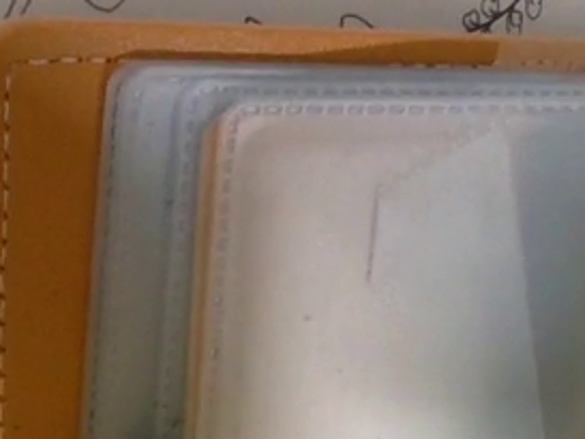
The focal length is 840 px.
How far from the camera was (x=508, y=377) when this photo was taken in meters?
0.11

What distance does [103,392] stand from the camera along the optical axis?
0.284ft

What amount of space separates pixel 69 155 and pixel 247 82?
0.02m

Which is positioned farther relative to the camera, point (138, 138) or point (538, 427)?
point (538, 427)

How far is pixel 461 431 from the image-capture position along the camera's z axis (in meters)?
0.11

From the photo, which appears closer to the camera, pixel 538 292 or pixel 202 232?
pixel 202 232

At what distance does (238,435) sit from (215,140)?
0.04m

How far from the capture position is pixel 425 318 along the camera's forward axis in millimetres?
101

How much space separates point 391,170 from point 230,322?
0.02 m

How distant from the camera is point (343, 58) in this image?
0.09m

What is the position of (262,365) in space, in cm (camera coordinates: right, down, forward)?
(-0.3, 1.6, 9.3)

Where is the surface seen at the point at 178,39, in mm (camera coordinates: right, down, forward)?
(-11, -18, 83)

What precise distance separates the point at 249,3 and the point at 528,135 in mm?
35

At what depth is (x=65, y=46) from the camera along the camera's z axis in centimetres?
7.7

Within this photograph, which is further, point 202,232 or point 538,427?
point 538,427

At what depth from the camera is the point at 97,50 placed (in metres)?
0.08

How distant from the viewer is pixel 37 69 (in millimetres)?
76

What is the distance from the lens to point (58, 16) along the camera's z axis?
0.08 m

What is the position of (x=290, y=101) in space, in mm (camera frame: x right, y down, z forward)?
(0, -12, 84)

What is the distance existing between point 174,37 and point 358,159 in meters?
0.02
